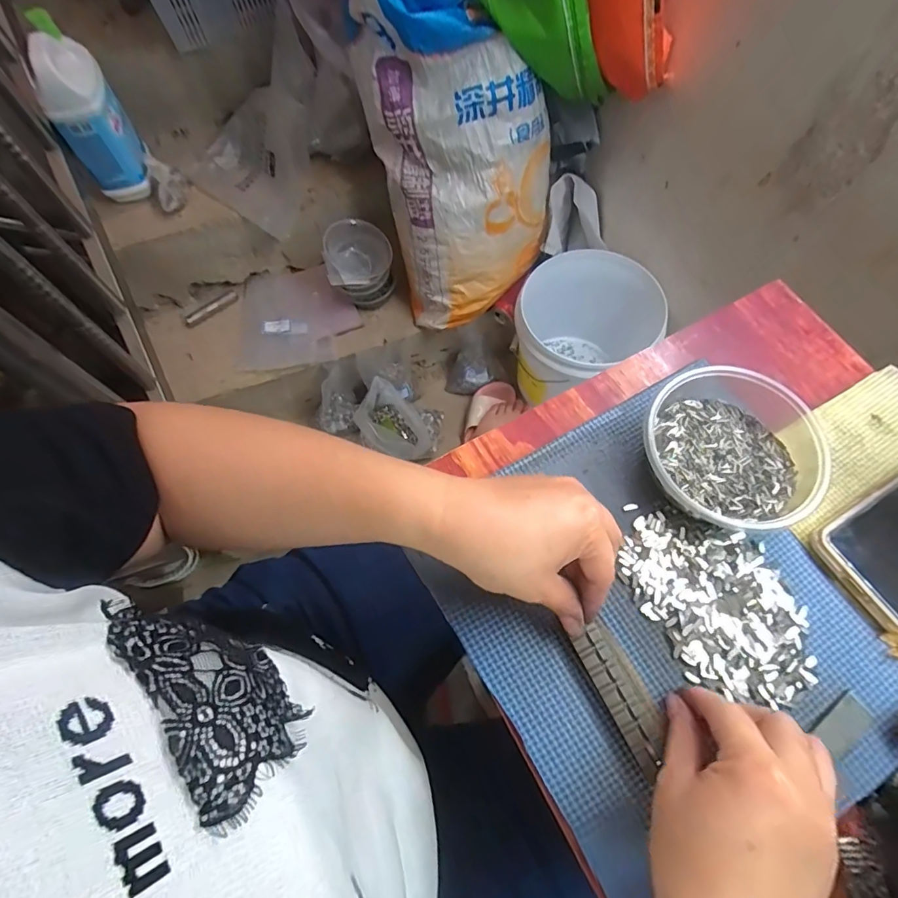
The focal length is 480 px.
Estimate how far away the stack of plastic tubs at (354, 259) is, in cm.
93.4
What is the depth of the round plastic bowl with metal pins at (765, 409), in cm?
33.0
